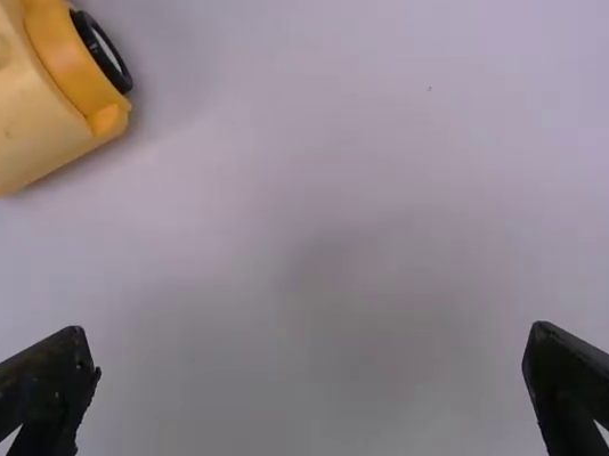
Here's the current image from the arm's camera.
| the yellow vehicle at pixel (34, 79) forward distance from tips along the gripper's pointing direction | 0.041 m. |
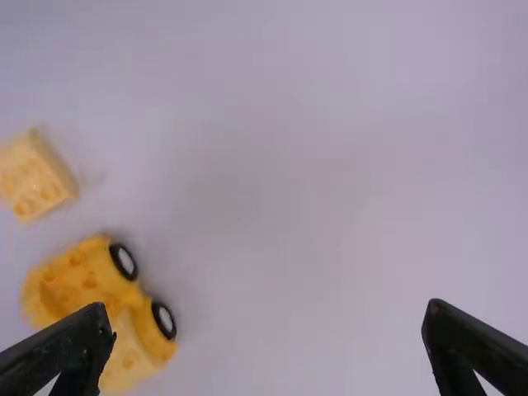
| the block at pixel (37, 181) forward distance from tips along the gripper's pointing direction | 0.097 m. |
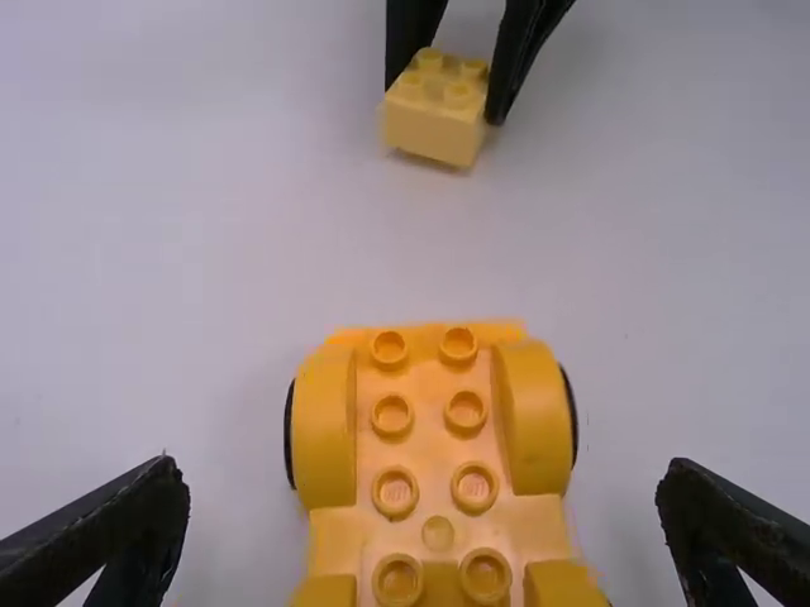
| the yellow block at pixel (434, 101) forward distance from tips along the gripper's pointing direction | 0.104 m. |
